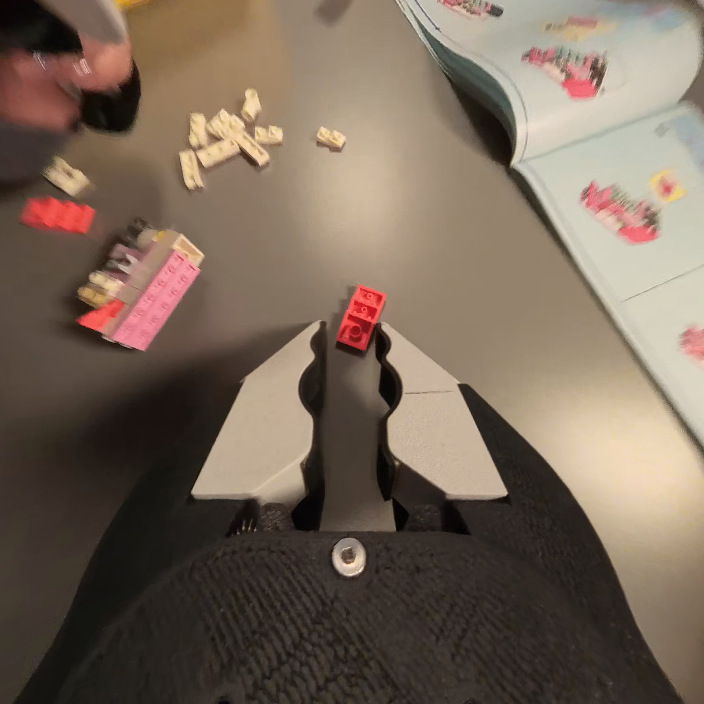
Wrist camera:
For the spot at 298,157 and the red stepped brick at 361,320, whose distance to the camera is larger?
The spot at 298,157 is deeper.
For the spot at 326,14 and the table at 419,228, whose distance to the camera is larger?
The spot at 326,14 is deeper.
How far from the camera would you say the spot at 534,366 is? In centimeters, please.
The depth is 15.2 cm.
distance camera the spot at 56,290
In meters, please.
About 0.158 m from the camera.
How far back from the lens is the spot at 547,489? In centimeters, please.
6.4 cm, roughly.
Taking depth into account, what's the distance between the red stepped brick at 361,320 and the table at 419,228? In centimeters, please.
Straight line: 6.8 cm.
